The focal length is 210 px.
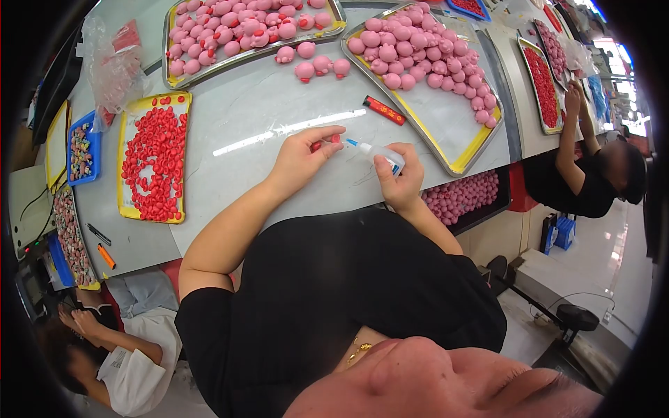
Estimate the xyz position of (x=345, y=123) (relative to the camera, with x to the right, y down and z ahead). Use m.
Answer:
(0.018, -0.146, 0.343)

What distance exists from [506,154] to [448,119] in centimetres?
22.7

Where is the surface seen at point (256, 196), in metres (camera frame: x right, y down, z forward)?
(-0.112, -0.018, 0.290)

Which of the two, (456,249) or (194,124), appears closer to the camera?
(194,124)

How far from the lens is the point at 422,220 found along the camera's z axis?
0.337 meters

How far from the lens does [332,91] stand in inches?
12.84

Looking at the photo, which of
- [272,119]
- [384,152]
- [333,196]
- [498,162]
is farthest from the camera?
[498,162]

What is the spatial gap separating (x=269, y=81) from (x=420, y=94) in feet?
0.913

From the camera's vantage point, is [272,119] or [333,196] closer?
[272,119]

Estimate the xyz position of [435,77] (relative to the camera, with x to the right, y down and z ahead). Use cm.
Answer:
(18.9, -25.0, 31.6)

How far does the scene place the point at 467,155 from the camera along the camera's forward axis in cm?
37.6

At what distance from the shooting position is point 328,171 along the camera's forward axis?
0.356 m

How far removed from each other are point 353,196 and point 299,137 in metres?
0.150

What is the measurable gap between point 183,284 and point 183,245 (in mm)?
120

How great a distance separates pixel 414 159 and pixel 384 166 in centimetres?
4.2

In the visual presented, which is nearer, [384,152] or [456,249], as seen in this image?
[384,152]

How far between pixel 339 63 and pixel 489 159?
400 mm

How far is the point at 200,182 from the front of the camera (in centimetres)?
32.5

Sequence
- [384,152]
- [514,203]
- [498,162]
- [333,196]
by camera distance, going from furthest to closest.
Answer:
[514,203], [498,162], [333,196], [384,152]

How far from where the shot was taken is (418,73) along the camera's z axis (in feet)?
1.013

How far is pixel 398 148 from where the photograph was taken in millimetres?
272

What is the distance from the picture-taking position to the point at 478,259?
1577 mm

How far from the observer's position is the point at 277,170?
0.286 m
